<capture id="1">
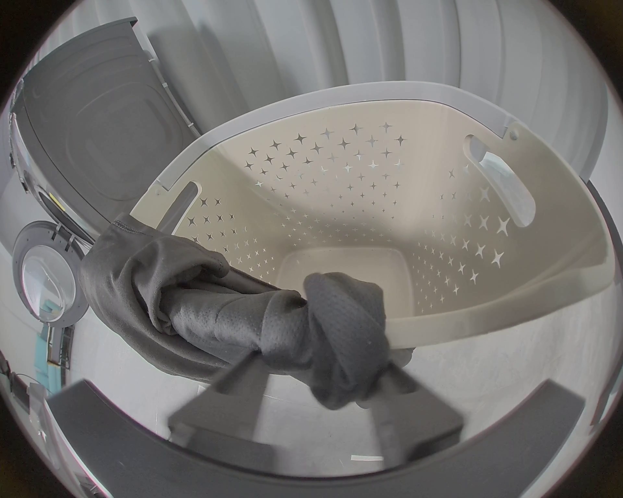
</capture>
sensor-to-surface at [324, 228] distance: 15.5 inches
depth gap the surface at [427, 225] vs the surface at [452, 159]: 4.0 inches
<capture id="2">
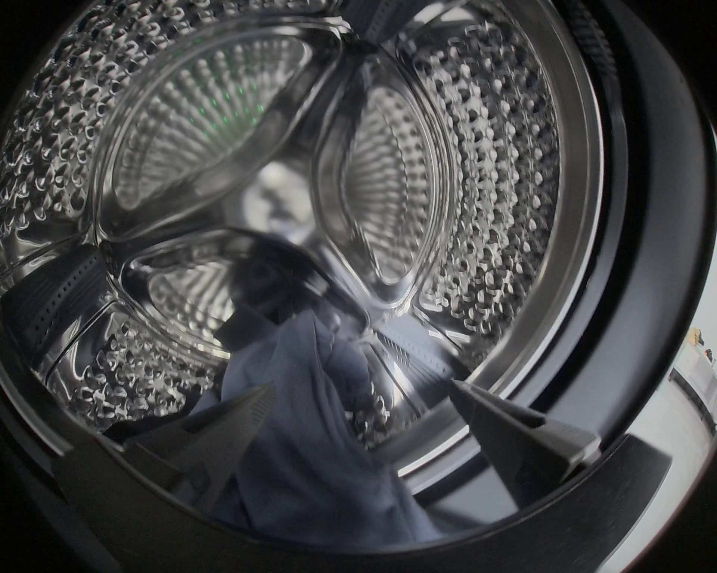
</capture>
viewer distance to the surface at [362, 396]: 9.1 inches
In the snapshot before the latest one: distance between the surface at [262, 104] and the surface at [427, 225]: 23.4 inches
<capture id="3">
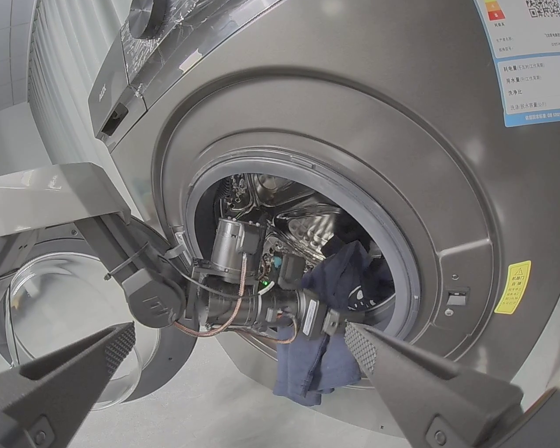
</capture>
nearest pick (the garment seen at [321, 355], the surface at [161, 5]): the surface at [161, 5]
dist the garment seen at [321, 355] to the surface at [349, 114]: 11.8 inches
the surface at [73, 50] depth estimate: 35.6 inches
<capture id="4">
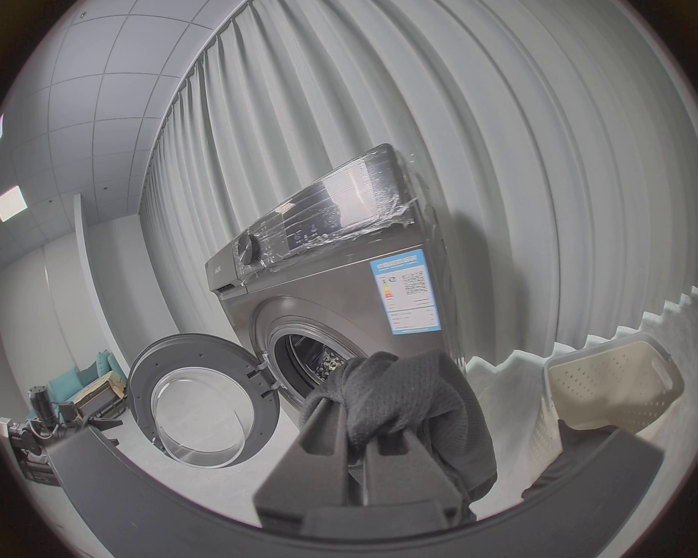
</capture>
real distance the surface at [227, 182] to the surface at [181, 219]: 38.5 inches
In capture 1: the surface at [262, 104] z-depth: 17.2 inches
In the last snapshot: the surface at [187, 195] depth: 51.5 inches
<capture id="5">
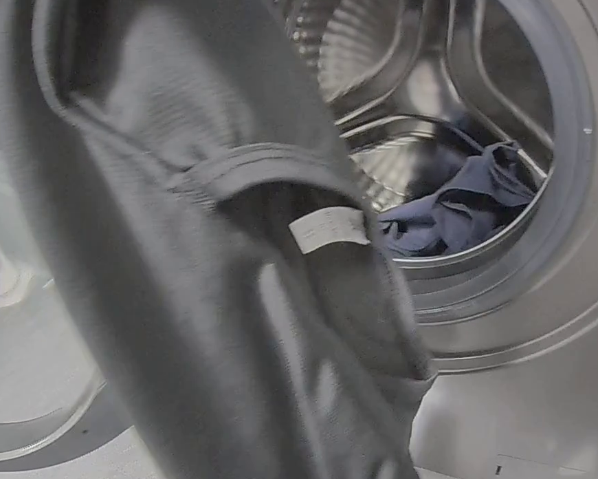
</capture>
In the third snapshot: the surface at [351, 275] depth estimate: 16.1 inches
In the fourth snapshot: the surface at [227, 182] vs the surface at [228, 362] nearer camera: the surface at [228, 362]
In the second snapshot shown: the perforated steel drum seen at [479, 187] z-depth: 8.5 inches
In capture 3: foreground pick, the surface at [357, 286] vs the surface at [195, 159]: the surface at [195, 159]
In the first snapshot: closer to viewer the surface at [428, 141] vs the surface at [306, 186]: the surface at [428, 141]
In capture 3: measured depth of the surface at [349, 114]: 5.7 inches
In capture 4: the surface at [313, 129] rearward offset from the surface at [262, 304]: 13.8 inches
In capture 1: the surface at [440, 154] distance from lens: 6.6 inches
